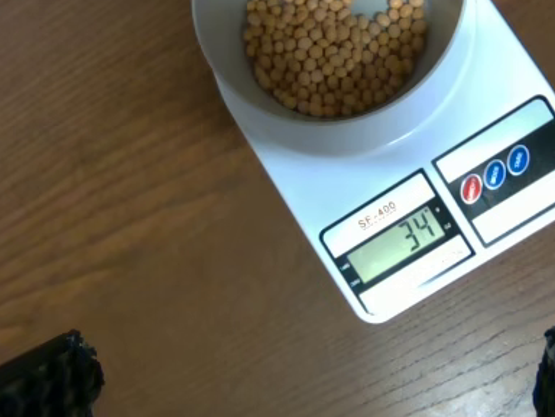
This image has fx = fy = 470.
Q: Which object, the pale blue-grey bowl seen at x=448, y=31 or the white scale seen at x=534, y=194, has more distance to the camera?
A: the white scale
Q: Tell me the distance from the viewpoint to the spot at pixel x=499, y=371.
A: 25.4 cm
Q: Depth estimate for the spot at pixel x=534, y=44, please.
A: 25.3 cm
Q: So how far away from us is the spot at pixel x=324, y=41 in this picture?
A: 22.7 cm
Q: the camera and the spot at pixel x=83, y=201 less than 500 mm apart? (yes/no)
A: yes
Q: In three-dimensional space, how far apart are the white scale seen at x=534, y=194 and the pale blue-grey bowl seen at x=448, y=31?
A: 10.3 cm
